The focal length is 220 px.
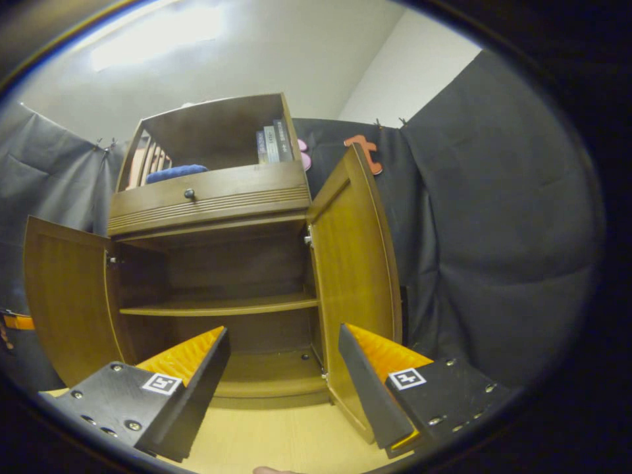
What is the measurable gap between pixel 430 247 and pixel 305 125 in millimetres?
997

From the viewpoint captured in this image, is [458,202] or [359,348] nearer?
[359,348]

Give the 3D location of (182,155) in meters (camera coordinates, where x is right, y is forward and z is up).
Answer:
(-0.623, 0.792, 0.461)

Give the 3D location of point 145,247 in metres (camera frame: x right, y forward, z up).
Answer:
(-0.557, 0.530, -0.035)

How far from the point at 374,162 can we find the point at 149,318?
1282 mm

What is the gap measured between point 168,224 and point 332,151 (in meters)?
0.899

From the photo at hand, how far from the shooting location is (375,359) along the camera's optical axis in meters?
0.099

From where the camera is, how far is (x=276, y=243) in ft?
2.660

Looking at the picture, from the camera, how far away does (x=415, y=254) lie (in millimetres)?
939

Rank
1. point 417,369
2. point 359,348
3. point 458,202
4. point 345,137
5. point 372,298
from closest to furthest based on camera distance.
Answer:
point 417,369, point 359,348, point 372,298, point 458,202, point 345,137

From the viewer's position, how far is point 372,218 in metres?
0.200

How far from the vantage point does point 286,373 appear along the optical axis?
1.698 ft

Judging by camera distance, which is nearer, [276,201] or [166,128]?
[276,201]

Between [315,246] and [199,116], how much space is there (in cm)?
74.9

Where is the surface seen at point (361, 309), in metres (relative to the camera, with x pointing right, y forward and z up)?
(0.060, 0.245, -0.101)

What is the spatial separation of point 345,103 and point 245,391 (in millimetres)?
3143

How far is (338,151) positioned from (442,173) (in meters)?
0.569

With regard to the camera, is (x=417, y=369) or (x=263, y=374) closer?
(x=417, y=369)

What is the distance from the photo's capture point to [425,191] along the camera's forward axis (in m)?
1.024

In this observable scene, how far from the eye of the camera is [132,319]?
0.381 metres

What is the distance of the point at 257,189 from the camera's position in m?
0.471

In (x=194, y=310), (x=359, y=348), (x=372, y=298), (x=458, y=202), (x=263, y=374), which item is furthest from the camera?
(x=458, y=202)

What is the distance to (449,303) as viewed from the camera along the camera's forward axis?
845 mm
